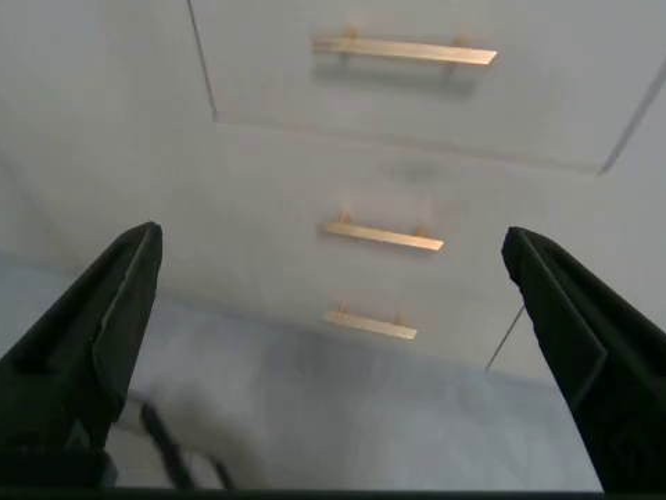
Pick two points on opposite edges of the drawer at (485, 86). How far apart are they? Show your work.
Real size: about 36.8 cm
Endpoints: (210, 86), (650, 86)
Apparent size = 650 - 210 = 440 px
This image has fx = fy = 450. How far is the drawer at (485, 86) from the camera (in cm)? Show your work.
Distance = focal length * real size / apparent size = 450 * 36.8 / 440 = 37.6 cm
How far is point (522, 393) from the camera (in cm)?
78.2
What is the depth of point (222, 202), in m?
0.590
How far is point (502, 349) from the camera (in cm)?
64.7
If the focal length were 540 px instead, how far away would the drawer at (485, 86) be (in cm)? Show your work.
Distance = focal length * real size / apparent size = 540 * 36.8 / 440 = 45.2 cm
